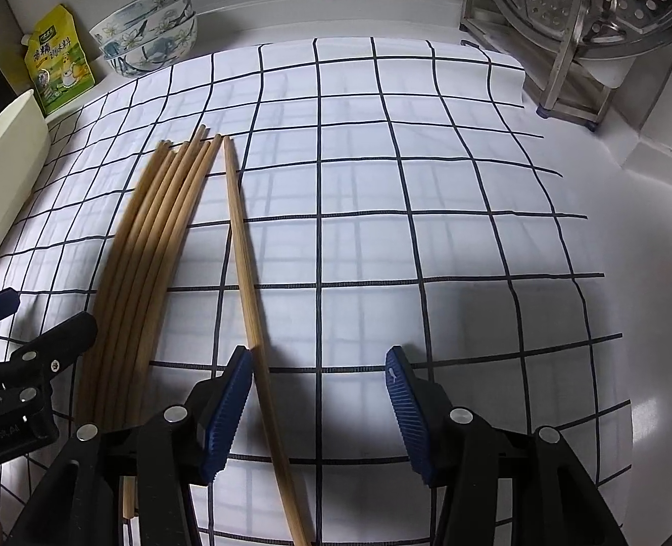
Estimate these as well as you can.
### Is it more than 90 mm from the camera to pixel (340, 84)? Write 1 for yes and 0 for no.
1

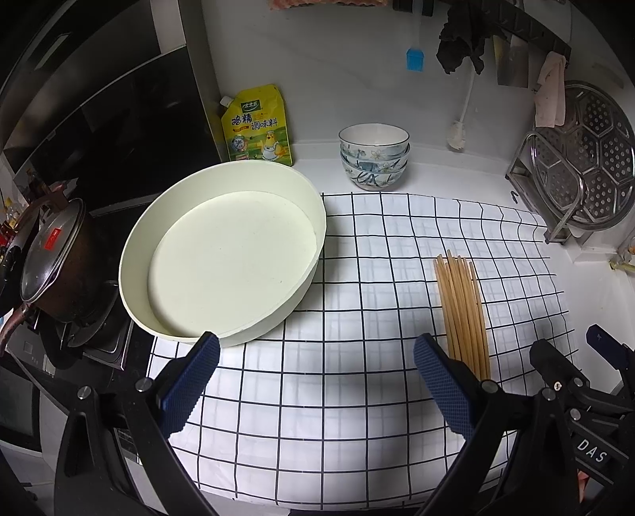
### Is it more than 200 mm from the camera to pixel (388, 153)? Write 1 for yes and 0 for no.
1

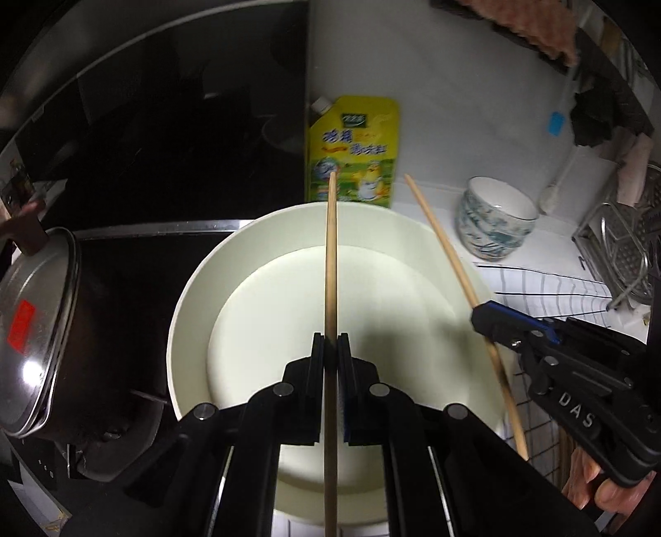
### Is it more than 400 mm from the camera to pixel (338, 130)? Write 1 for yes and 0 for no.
0

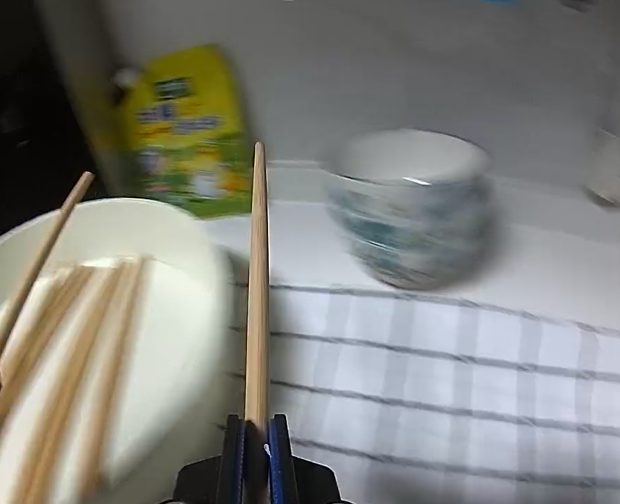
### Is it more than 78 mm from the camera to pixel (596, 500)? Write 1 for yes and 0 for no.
1

